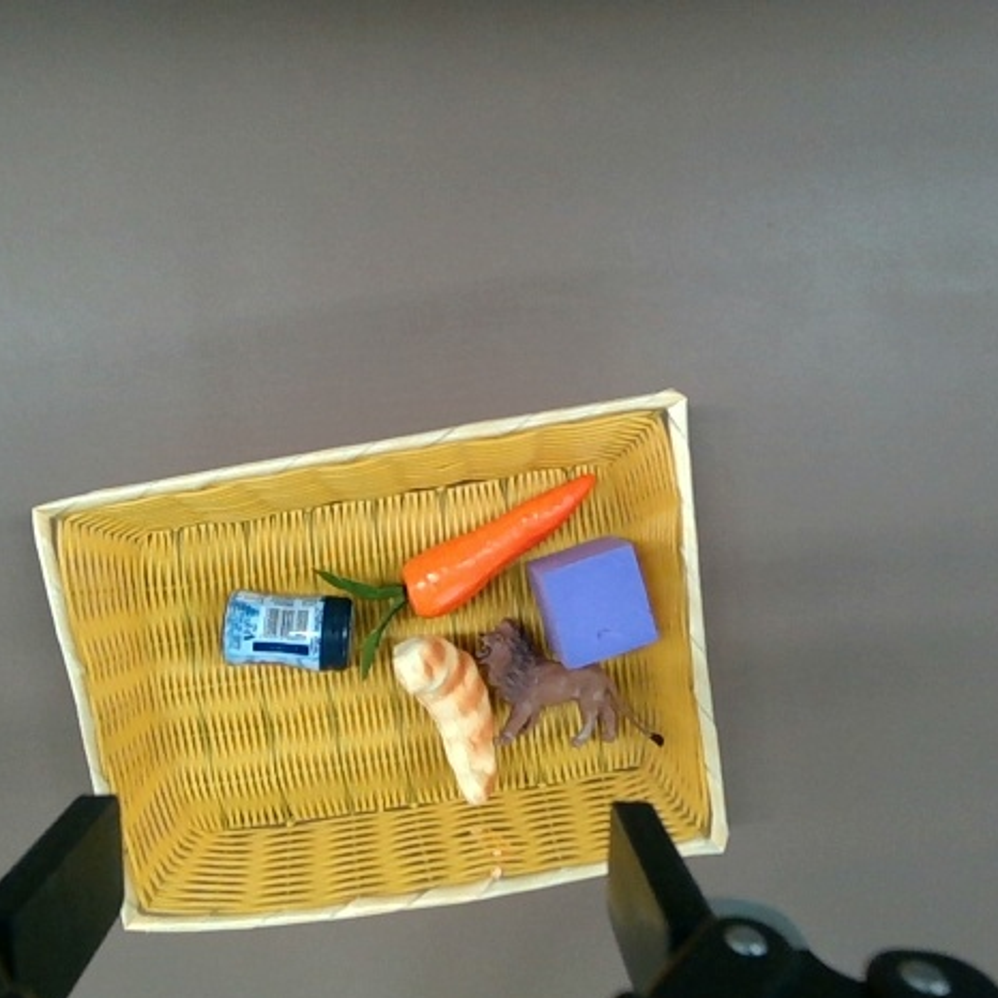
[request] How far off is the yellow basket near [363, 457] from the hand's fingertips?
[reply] I estimate 320 millimetres.
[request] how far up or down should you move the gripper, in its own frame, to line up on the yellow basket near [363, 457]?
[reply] You'd move 58 millimetres up.
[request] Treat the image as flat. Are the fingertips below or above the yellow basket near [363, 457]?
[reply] The fingertips appear below the yellow basket near [363, 457] in the image.
